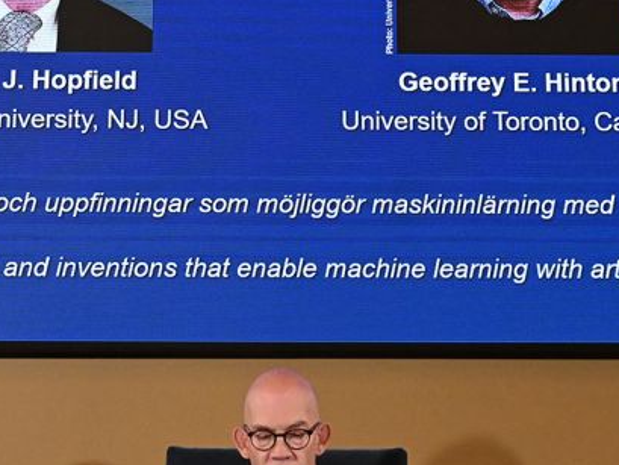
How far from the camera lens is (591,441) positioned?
4656mm

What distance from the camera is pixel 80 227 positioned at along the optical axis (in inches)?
180

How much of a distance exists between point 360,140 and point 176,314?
653 millimetres

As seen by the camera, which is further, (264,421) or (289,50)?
(289,50)

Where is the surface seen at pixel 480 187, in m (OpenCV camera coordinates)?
(0.44, -0.12, 4.62)

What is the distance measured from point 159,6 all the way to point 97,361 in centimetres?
94

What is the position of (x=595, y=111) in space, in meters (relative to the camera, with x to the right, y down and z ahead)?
(0.75, -0.32, 4.65)

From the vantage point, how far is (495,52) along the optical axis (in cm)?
467

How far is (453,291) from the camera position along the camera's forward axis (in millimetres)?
4575

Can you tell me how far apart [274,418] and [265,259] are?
31.4 inches

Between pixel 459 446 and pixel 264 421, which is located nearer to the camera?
pixel 264 421

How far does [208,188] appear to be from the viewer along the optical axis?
4603 mm

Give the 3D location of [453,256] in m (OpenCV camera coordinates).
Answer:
(0.37, 0.06, 4.58)

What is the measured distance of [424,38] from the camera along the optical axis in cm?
468

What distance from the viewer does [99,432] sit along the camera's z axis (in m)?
4.63

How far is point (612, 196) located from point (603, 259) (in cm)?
17

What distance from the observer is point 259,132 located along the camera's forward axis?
4633mm

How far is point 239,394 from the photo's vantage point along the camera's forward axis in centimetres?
464

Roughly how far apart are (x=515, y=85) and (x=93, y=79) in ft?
3.61

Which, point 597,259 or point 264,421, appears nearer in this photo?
point 264,421

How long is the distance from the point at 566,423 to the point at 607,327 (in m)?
0.28
